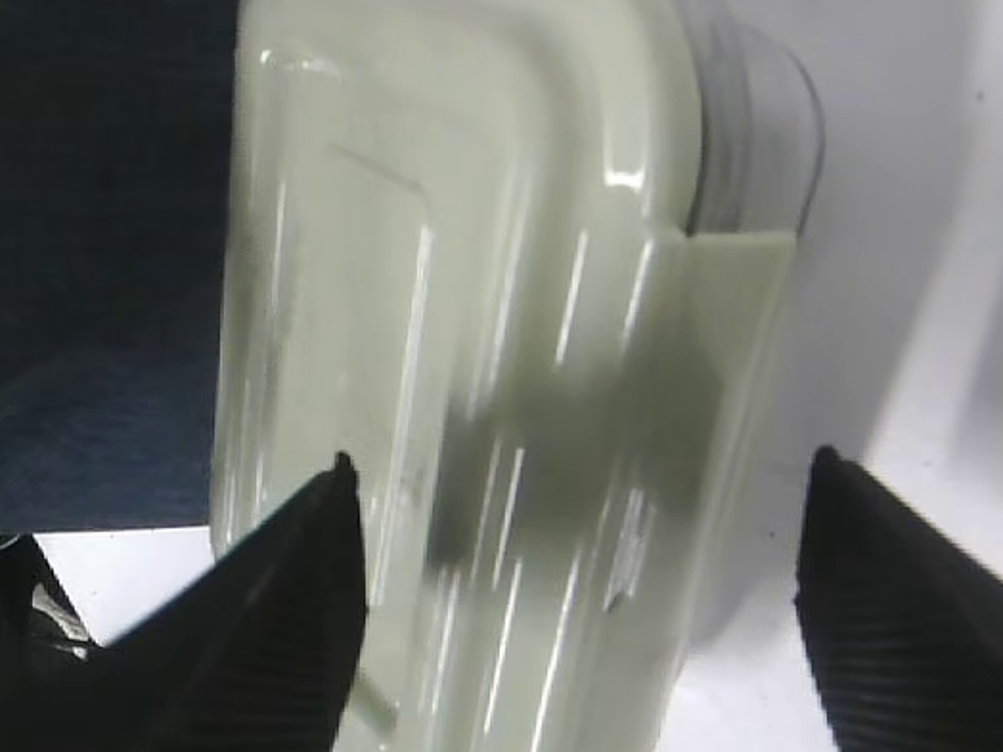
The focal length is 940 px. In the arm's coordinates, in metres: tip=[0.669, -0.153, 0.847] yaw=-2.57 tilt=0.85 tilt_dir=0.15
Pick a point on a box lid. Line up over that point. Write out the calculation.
Box lid: pixel (471, 341)
Where the gripper would land: (579, 521)
Offset right in the image ~ -0.012 m
Offset up in the image ~ 0.023 m
Image right, in the arm's axes = (cos(yaw), sin(yaw)) = (cos(-2.57), sin(-2.57)) = (-0.841, -0.541)
Image up, in the arm's axes = (-sin(yaw), cos(yaw)) = (0.541, -0.841)
Move = offset right * image right + offset up * image up = -0.012 * (-0.841, -0.541) + 0.023 * (0.541, -0.841) = (0.023, -0.013) m
Target = tip + move = (0.669, -0.153) + (0.023, -0.013) = (0.692, -0.166) m
Length of the move = sqrt(0.023**2 + (-0.013)**2) = 0.026 m
Lined up to begin with (within 0.02 m)? 0.026 >= 0.02, so no
